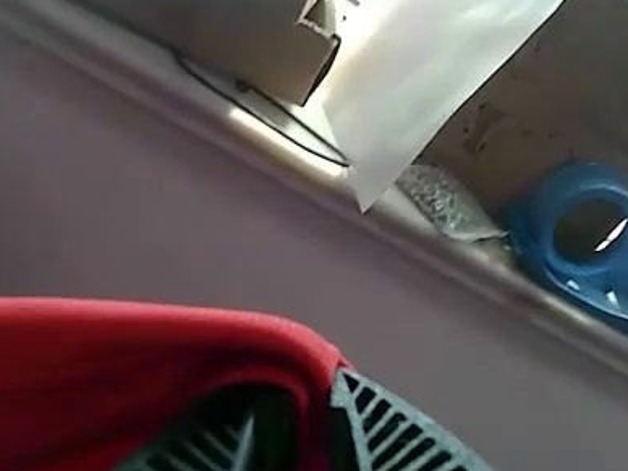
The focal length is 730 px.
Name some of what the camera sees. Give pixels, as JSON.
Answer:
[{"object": "red shirt", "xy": [8, 416]}]

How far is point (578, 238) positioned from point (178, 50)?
1.033 ft

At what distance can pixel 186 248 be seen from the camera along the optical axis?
1.697 feet

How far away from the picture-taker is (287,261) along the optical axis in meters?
0.508

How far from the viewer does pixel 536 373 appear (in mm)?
527

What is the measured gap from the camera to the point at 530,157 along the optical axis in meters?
0.518

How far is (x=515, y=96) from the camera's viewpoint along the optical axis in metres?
0.498

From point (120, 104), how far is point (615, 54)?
322 mm

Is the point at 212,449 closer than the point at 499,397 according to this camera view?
Yes

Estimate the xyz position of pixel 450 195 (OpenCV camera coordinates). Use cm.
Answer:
(9.8, -2.9, 51.7)

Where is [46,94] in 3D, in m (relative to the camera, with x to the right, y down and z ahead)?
(-0.168, -0.088, 0.479)

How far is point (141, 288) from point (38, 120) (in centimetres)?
13.4

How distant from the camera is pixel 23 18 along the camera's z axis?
0.458 meters

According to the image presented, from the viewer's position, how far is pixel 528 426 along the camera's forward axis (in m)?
0.554

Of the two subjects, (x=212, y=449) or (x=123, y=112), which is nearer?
(x=212, y=449)

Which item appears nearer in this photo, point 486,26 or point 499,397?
point 486,26

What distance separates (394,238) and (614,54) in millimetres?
189

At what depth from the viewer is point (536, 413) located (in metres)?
0.546
